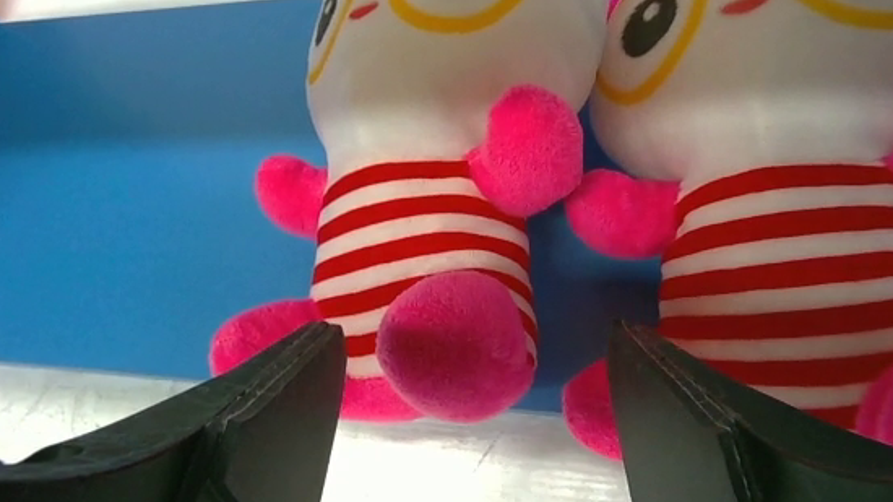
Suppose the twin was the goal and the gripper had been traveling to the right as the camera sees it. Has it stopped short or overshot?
Stopped short.
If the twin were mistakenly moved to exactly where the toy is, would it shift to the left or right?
Left.
